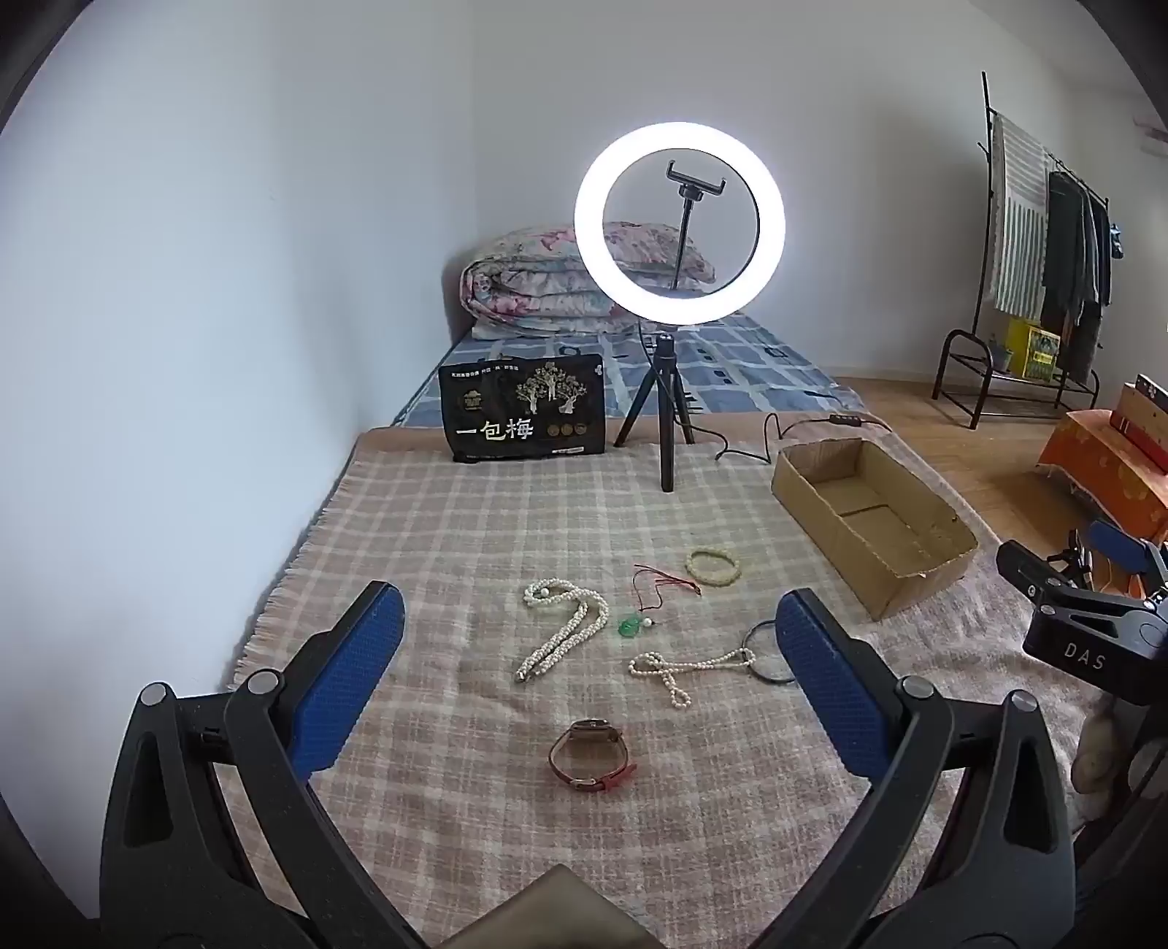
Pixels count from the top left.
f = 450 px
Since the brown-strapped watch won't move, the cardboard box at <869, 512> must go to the left in the image to meet it.
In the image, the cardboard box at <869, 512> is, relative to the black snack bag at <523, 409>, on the right.
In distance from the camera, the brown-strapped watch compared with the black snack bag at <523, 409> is closer.
